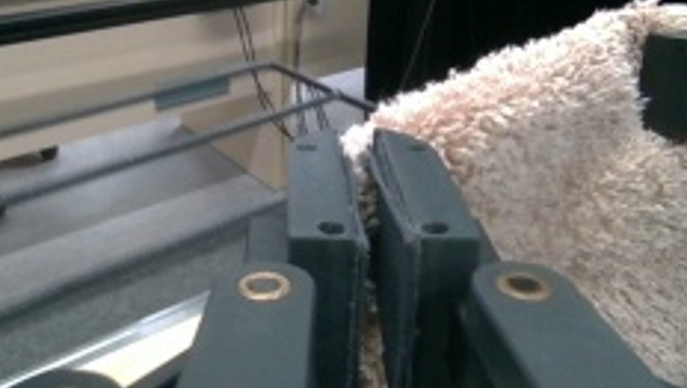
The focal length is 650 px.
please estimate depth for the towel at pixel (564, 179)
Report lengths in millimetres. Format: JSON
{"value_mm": 160}

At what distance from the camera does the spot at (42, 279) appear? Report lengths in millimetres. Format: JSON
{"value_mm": 1479}

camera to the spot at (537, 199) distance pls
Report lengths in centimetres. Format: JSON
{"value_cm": 15.8}

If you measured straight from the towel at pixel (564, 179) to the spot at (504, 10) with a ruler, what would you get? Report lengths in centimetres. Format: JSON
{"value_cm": 147.6}

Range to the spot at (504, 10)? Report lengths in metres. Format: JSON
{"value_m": 1.533}

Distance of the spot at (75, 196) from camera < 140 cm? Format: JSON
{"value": false}

